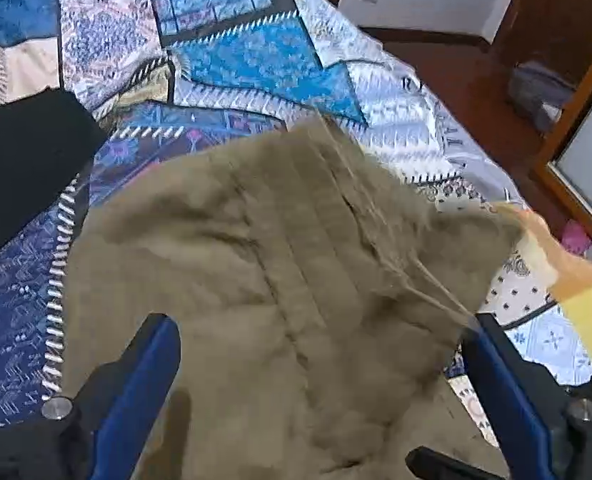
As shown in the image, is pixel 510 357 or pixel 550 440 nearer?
pixel 550 440

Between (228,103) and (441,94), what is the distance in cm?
156.2

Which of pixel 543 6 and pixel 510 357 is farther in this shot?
pixel 543 6

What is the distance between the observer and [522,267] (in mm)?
417

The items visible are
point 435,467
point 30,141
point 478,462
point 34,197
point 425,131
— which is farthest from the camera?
point 425,131

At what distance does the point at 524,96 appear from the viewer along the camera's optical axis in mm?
1670

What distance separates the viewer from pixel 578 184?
1284 millimetres

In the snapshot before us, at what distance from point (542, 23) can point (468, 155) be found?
1.837 m

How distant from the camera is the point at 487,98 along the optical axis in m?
1.814

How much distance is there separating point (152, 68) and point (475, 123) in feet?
4.876

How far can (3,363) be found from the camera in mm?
219

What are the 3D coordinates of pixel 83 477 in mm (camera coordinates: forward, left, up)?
(67, 40, -45)

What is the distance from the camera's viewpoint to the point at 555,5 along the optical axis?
166.4cm

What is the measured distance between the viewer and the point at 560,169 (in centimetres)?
134.0

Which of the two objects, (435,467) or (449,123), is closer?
(435,467)

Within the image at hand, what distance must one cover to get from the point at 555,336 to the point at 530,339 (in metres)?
0.028

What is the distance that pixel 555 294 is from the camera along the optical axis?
0.388 metres

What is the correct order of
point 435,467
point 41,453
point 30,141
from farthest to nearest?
1. point 30,141
2. point 435,467
3. point 41,453

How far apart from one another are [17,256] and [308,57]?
0.493 metres

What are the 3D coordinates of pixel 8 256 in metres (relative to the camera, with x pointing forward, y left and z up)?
(0.306, 0.236, -0.018)

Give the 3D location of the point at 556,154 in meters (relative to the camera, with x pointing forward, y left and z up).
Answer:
(1.327, -0.913, 0.288)

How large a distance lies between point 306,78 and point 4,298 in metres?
0.449

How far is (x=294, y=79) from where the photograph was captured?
1.749 ft
